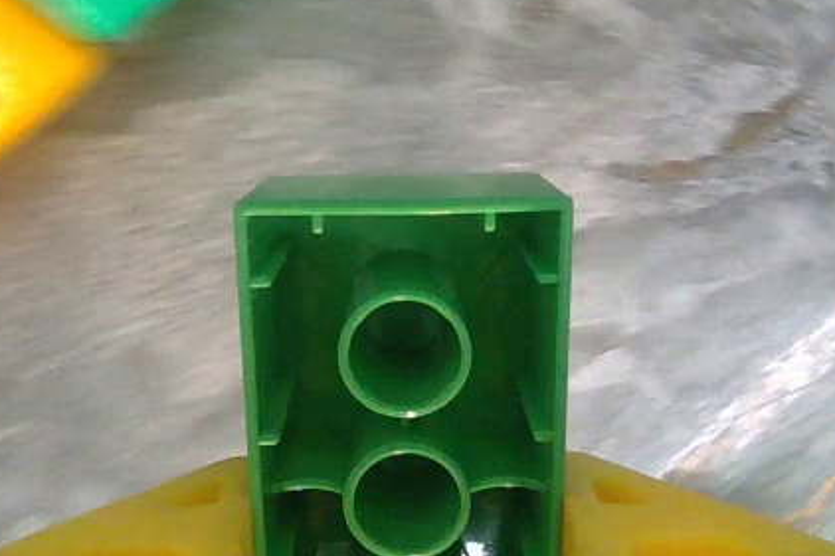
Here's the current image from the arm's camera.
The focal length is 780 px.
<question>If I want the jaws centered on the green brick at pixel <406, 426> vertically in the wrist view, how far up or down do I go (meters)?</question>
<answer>Up 0.015 meters</answer>
